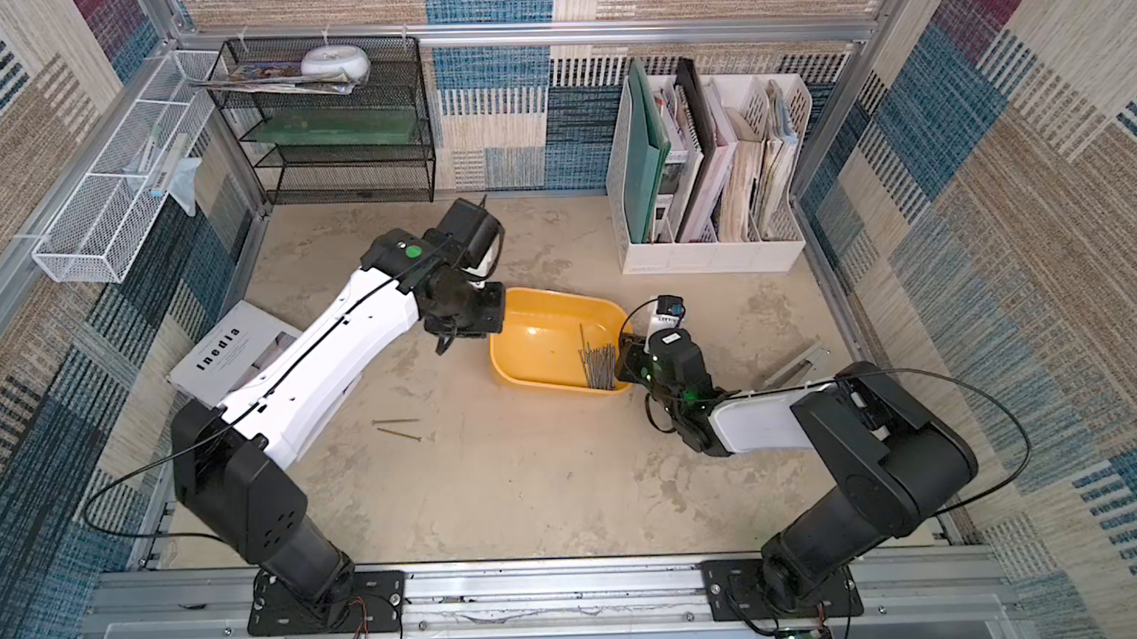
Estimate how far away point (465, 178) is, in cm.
123.1
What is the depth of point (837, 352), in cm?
98.8
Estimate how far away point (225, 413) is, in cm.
43.9
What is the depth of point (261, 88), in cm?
81.5
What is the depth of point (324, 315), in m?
0.501
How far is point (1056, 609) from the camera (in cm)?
69.7
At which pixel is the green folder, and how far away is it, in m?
(649, 143), 0.863 m
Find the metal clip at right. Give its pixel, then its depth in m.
(813, 364), 0.944 m
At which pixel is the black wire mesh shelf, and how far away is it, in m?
(318, 119), 1.077 m
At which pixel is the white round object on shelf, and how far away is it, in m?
(336, 60), 0.901 m
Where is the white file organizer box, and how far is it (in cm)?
(705, 172), 90.5 cm
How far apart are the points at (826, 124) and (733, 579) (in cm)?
83.9
